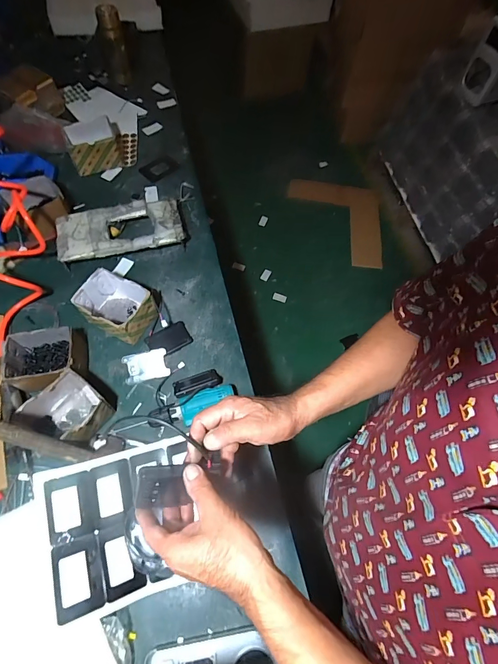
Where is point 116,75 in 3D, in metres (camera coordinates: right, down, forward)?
(-0.452, -0.872, 1.177)

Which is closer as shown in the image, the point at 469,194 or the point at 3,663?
the point at 3,663

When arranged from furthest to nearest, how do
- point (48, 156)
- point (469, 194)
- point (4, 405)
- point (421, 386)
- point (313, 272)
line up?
point (313, 272) → point (469, 194) → point (48, 156) → point (4, 405) → point (421, 386)

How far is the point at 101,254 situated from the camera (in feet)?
2.82

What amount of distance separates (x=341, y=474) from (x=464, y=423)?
21.9 centimetres

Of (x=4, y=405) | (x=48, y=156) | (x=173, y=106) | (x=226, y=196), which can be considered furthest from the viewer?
(x=226, y=196)

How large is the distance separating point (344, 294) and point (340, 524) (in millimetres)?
1519

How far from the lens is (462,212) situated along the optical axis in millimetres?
1507

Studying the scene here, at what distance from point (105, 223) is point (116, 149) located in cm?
27.6

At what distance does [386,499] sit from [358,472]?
6.2 cm

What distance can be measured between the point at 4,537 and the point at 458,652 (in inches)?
26.00

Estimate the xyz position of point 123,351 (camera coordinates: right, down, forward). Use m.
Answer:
(-0.296, 0.045, 0.813)

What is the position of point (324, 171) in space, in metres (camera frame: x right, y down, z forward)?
(0.479, -1.018, 2.189)

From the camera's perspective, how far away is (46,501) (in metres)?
0.60

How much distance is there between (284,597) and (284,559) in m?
0.39

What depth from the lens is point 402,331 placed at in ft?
1.44

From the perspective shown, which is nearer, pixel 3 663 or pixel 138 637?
pixel 3 663

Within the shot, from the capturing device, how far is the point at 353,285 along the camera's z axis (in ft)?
5.94

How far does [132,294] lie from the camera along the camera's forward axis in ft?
2.76

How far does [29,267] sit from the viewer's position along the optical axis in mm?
893

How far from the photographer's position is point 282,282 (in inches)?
70.73

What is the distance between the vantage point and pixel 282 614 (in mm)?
289

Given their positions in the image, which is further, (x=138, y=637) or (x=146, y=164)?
(x=146, y=164)
